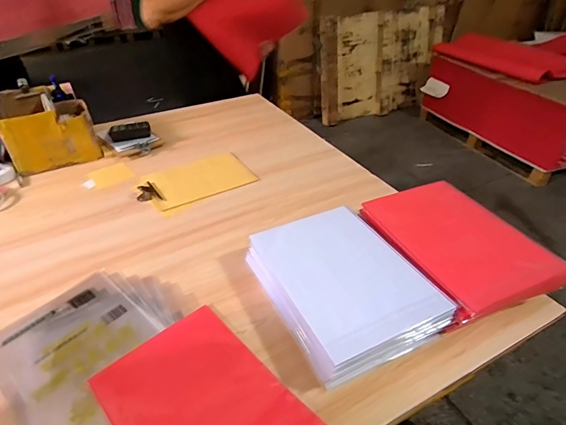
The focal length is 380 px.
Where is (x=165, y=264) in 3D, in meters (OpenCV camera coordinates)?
(-0.230, 0.102, 0.728)

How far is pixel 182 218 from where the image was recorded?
828 millimetres

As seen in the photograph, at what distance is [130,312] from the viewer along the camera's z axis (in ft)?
2.091

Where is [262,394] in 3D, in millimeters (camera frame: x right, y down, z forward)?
(-30, 263, 532)

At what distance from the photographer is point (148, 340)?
23.46 inches

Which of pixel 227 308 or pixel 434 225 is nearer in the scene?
pixel 227 308

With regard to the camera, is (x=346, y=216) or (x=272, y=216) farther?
(x=272, y=216)

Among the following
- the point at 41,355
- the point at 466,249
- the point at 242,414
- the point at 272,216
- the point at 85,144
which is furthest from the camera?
the point at 85,144

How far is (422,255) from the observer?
73.6 centimetres

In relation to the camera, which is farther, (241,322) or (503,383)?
(503,383)

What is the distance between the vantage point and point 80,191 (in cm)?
93.9

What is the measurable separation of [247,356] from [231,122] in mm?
891

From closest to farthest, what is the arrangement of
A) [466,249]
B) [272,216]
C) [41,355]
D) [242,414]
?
[242,414]
[41,355]
[466,249]
[272,216]

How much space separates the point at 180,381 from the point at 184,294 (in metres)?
0.164

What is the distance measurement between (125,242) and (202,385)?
36.2cm

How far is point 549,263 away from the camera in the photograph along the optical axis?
630mm

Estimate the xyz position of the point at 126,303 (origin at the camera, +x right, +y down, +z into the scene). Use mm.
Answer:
(-276, 161, 651)

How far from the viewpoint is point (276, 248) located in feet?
2.277

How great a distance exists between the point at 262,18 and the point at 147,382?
1.461m

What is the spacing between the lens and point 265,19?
1583 millimetres

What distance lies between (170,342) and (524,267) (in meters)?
0.601

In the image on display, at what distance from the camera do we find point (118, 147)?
3.542ft

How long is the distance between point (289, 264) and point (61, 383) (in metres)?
0.394
